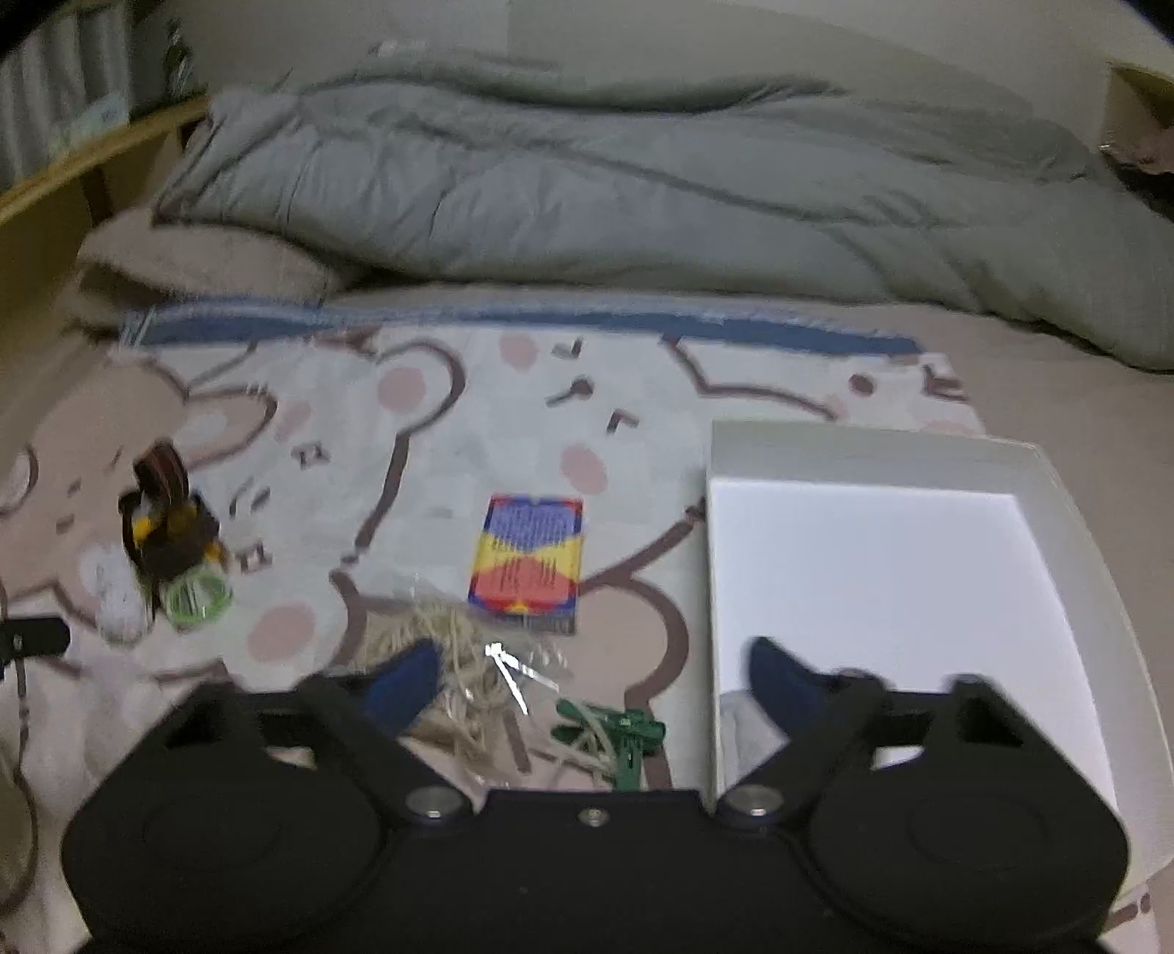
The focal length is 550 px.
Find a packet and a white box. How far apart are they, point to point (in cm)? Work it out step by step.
Packet: pixel (530, 562), depth ≈ 30.5 cm
White box: pixel (881, 573), depth ≈ 30.8 cm
Gap in the image plane ≈ 21.5 cm
Depth gap = 30.8 - 30.5 = 0.3 cm
Distance = √(gap in the image plane² + depth gap²) = √(21.5² + 0.3²) = 21.5 cm
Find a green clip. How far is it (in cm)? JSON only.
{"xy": [617, 734], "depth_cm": 23.1}
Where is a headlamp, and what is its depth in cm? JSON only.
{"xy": [173, 536], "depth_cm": 26.3}
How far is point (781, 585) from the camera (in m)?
0.31
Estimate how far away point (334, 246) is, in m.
0.56
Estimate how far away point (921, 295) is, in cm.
58.7
